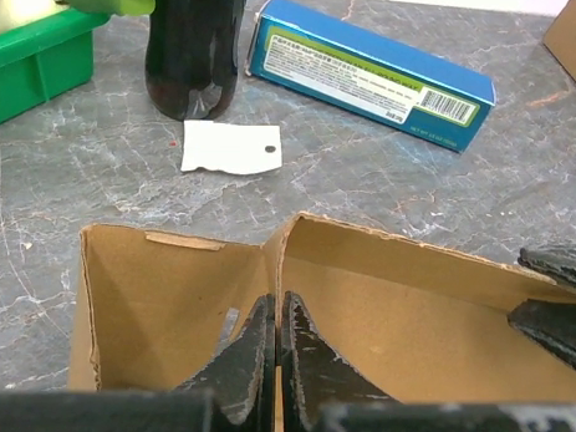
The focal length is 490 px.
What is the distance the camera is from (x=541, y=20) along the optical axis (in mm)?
598

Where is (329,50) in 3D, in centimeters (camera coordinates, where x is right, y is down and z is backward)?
(3.0, -12.2, -36.9)

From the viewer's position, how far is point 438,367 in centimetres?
19.3

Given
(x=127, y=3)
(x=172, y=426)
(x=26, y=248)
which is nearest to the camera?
(x=172, y=426)

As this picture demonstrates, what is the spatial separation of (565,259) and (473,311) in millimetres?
64

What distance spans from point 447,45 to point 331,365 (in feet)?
1.605

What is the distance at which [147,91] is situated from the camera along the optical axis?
1.196 feet

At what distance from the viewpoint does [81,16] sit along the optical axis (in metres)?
0.301

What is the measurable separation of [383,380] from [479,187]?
0.238 m

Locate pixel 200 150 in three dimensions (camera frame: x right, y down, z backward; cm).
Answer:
(-5.9, -4.4, -33.2)

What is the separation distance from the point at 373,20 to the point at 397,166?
20.6 cm

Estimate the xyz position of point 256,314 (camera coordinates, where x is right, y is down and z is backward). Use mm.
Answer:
(-8, 25, -125)

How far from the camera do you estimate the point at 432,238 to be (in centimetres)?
33.7

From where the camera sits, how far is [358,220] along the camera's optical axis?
1.090 ft

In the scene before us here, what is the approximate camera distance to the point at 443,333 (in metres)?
0.190

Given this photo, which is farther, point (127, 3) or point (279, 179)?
point (279, 179)

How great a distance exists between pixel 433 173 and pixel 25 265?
287 millimetres

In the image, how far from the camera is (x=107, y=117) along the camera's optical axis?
33.9 cm

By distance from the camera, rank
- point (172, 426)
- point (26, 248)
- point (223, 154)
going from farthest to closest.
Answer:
1. point (223, 154)
2. point (26, 248)
3. point (172, 426)

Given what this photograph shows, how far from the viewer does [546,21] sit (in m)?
0.601

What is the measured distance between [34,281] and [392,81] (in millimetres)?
279

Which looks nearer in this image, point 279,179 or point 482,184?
point 279,179
